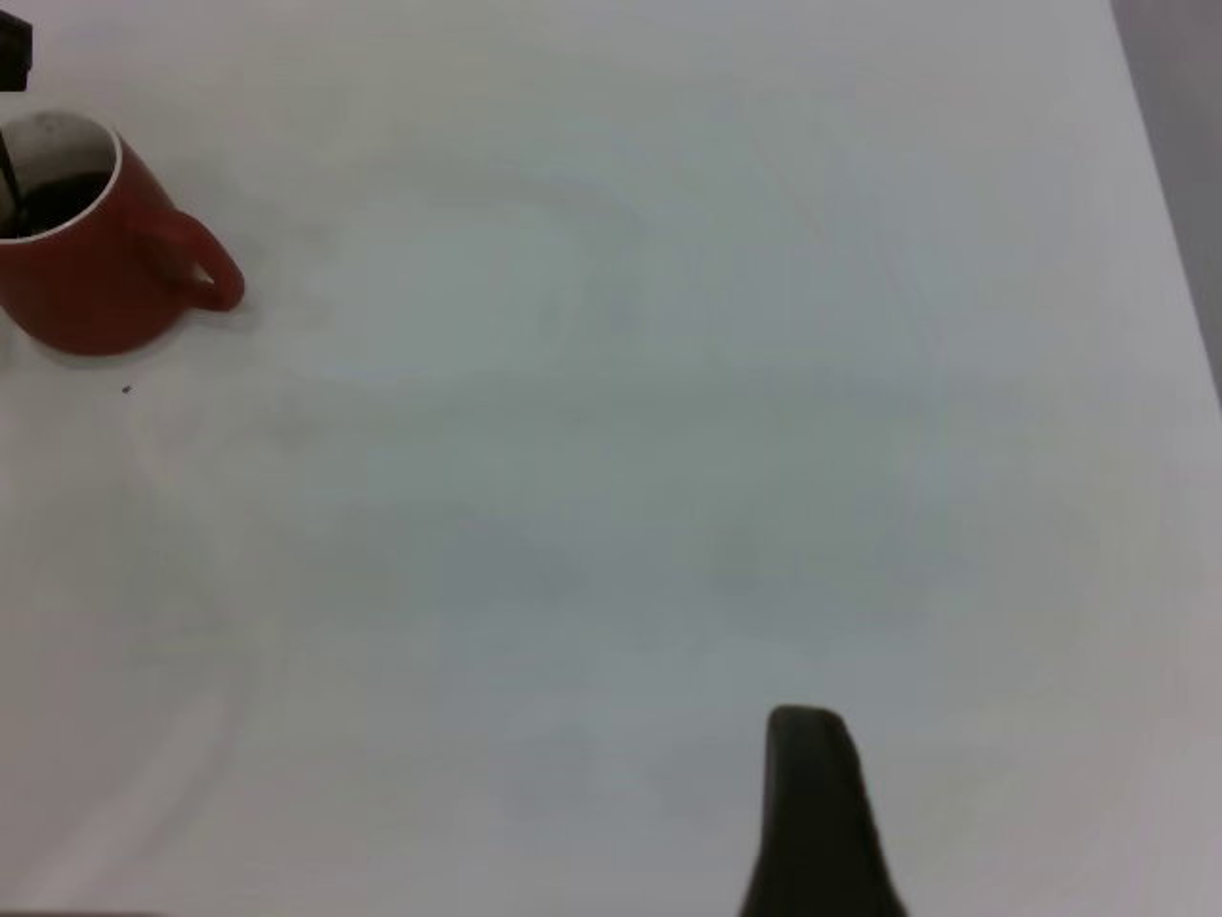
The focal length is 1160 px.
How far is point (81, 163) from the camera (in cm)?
55.6
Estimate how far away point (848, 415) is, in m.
0.551
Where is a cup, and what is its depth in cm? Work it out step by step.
Location: (84, 287)
Endpoints: (122, 140), (122, 352)
Size in the image = 352 - 140 = 212 px
True size ≈ 10.4 cm
Distance = focal length · true size / size in the image = 1160 · 10.4 / 212 = 56.9 cm
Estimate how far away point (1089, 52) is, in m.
0.665
